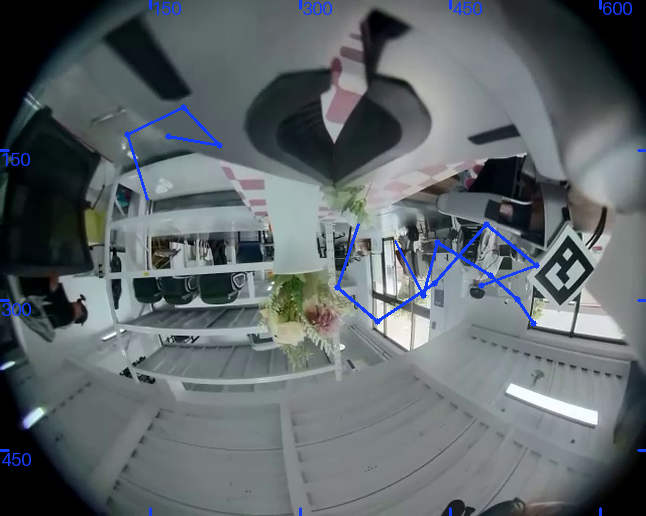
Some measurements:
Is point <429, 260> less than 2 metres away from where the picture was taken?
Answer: no
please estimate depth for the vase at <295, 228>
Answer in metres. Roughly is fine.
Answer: Depth: 0.2 metres.
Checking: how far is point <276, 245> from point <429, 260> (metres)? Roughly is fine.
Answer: Around 4.4 metres, point to point.
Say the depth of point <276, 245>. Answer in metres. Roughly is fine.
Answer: The depth is 0.2 metres.
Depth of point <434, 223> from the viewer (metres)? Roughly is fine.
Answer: Close to 3.3 metres.
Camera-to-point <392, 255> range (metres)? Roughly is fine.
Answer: It's about 5.3 metres away.
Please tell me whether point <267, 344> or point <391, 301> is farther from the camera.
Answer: I'd go with point <391, 301>.
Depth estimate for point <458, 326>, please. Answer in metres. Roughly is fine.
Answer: Point <458, 326> sits about 2.5 metres away.
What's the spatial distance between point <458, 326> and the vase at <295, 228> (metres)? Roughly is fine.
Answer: That's roughly 3.9 metres.
